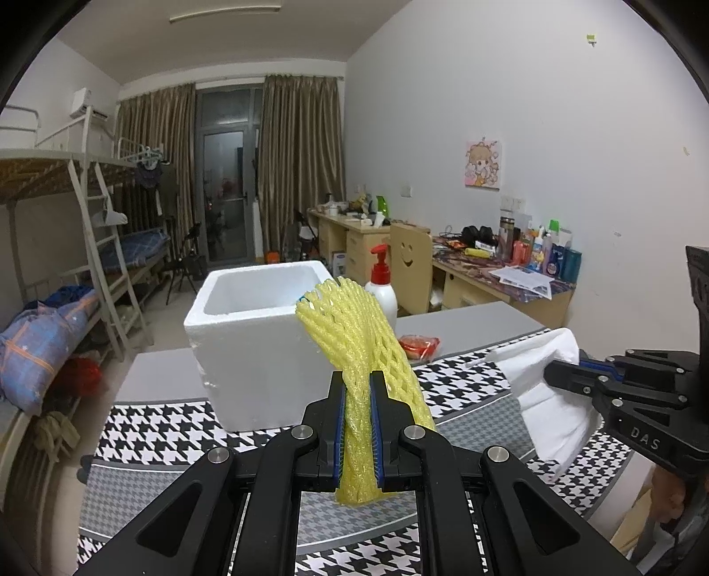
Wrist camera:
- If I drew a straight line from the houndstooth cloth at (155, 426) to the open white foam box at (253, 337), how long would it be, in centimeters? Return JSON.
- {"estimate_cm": 22.6}
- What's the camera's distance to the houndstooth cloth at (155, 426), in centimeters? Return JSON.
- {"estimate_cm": 27.7}
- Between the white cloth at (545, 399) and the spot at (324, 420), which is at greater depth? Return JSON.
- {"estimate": "white cloth at (545, 399)"}
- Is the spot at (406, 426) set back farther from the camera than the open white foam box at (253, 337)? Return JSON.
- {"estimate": false}
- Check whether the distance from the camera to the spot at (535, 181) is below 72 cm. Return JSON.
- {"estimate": false}
